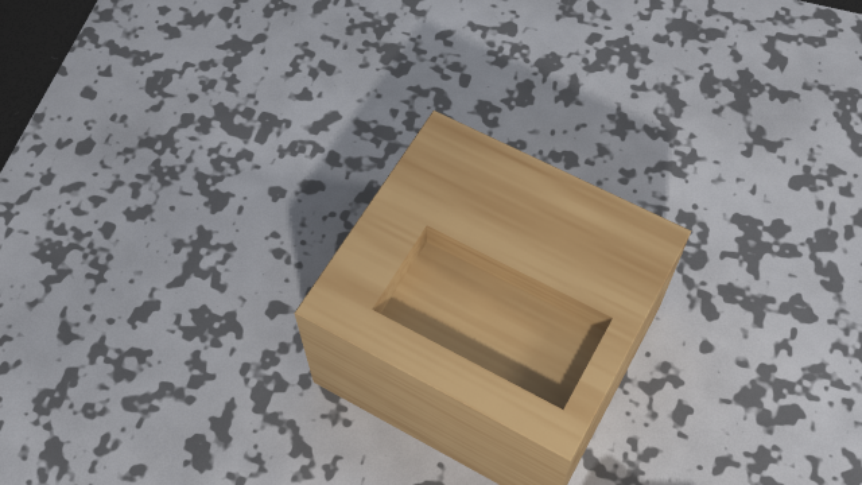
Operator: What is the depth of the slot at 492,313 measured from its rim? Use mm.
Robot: about 14mm
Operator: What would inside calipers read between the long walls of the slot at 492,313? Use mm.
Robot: about 42mm
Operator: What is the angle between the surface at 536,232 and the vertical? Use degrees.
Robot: about 90 degrees
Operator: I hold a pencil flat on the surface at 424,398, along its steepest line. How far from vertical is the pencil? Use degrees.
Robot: about 0 degrees
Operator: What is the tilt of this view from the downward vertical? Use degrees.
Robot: about 28 degrees
